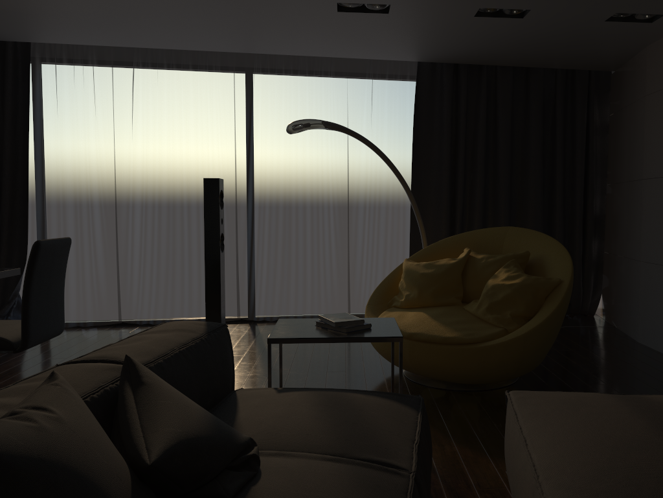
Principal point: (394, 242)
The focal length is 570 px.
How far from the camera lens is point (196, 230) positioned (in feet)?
18.1

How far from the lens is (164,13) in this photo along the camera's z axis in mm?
4034

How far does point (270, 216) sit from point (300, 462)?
14.1ft

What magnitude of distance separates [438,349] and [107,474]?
2.45 metres

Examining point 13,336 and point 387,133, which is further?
point 387,133

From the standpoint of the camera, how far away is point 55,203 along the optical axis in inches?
208

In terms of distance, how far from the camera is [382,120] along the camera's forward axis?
581 centimetres

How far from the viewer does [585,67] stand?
18.0 ft

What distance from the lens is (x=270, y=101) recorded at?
5590 mm

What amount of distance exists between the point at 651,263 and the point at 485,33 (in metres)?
2.30

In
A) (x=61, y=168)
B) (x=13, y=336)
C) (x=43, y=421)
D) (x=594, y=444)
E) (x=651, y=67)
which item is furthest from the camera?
(x=61, y=168)

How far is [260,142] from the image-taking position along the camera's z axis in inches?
221

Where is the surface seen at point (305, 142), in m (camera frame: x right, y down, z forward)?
(-0.87, -0.99, 5.60)

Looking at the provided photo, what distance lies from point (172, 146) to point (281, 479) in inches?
182

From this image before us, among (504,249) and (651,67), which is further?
(651,67)

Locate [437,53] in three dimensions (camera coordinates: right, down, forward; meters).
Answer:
(0.38, -1.67, 5.02)

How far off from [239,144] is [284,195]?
64 centimetres

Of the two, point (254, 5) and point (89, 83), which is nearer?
point (254, 5)

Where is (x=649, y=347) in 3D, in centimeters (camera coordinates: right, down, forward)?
(211, 86, 471)

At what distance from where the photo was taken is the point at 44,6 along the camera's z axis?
12.8ft

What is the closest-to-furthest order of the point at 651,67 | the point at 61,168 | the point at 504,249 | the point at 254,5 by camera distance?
1. the point at 254,5
2. the point at 504,249
3. the point at 651,67
4. the point at 61,168

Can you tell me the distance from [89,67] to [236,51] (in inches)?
56.7

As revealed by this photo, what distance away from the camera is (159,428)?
1.33 metres
